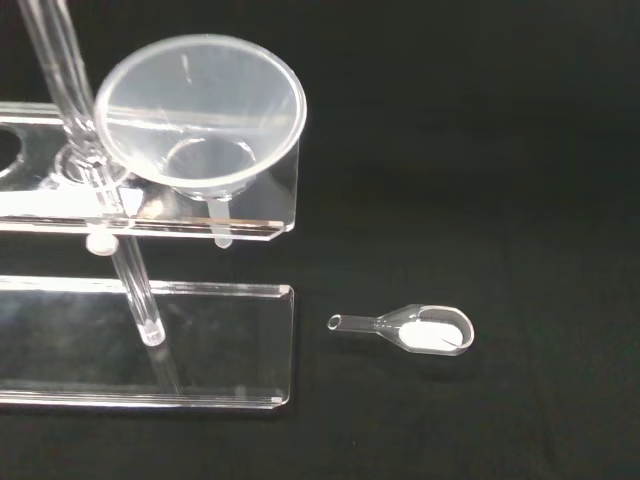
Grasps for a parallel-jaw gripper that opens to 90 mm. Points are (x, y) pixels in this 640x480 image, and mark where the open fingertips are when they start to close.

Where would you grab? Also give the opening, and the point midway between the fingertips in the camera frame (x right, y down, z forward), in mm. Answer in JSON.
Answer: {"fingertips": [[417, 353], [426, 300]], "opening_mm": 46, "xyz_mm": [74, 64, 457]}

